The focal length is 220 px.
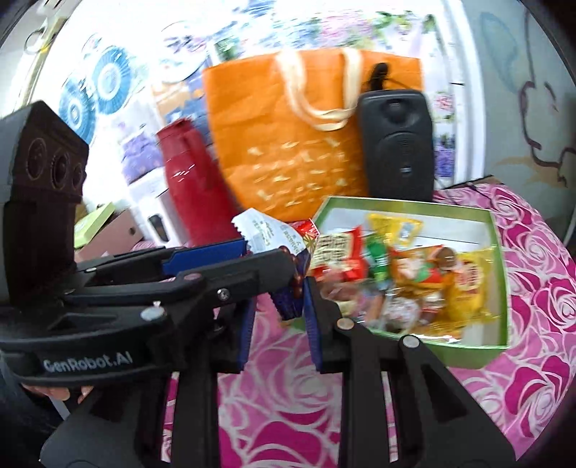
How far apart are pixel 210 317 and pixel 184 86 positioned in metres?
0.511

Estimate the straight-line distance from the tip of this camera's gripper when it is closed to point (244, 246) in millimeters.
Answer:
35

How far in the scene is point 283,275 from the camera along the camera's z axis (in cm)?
10.1

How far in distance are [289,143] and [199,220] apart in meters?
0.245

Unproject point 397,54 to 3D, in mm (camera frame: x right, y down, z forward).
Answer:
(234, -338, 286)

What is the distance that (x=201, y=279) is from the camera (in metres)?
0.074

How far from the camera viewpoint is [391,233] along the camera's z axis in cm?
27.5

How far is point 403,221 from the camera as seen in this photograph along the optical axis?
29.6 cm

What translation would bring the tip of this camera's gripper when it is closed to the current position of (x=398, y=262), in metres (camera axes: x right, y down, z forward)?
(0.124, 0.001, 0.075)

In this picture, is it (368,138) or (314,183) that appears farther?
(314,183)

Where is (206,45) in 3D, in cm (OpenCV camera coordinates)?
(-15.1, -38.5, 33.4)

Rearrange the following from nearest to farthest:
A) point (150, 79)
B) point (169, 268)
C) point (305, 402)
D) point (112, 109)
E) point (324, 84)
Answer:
point (169, 268)
point (305, 402)
point (324, 84)
point (150, 79)
point (112, 109)

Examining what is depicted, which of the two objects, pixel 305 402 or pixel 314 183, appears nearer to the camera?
pixel 305 402

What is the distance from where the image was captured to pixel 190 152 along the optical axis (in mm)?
401

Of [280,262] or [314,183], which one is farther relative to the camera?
[314,183]

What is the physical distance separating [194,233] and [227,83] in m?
0.320

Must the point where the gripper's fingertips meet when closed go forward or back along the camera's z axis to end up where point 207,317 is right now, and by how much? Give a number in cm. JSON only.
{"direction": "back", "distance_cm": 5.6}

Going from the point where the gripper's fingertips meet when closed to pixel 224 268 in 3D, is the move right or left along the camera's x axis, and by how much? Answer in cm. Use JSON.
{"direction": "left", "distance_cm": 2.3}

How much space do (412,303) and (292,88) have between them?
342mm

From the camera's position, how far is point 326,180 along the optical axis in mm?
411

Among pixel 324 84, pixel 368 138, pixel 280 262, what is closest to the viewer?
pixel 280 262

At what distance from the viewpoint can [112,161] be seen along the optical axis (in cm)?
53.1

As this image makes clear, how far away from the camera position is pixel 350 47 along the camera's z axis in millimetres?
299

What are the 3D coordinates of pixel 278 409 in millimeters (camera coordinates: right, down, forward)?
(1, 195, 178)

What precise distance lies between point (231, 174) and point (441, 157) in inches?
18.37

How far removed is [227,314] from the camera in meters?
0.086

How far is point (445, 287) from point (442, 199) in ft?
0.904
